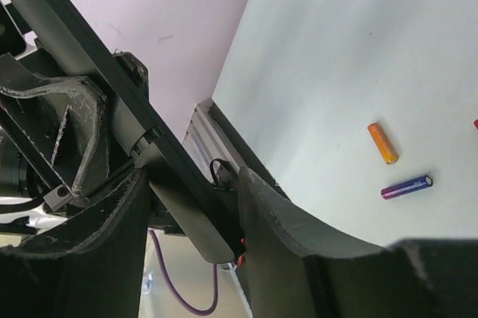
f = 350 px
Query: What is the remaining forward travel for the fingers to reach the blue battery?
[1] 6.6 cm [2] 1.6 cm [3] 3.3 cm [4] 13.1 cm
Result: [1] 6.6 cm
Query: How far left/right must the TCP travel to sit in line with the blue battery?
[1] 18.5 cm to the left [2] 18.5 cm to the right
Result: [2] 18.5 cm to the right
